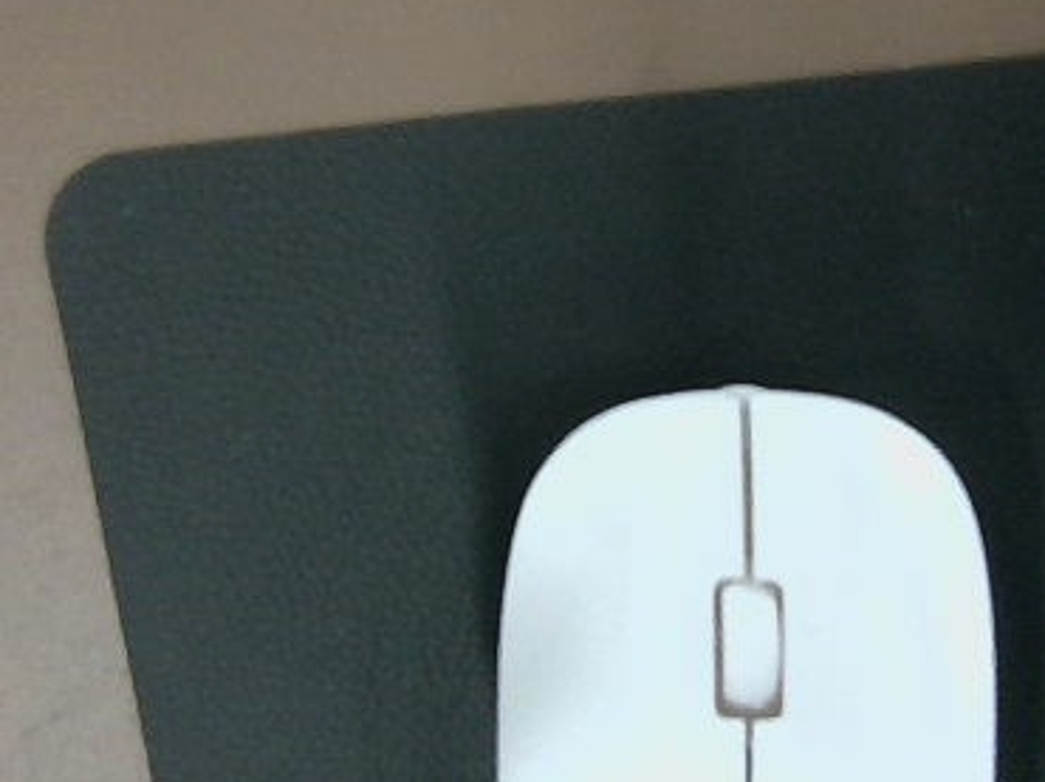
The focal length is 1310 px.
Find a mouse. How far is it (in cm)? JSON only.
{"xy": [749, 687], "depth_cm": 15.1}
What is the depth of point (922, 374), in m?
0.16
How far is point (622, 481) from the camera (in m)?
0.15
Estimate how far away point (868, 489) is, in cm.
14.9
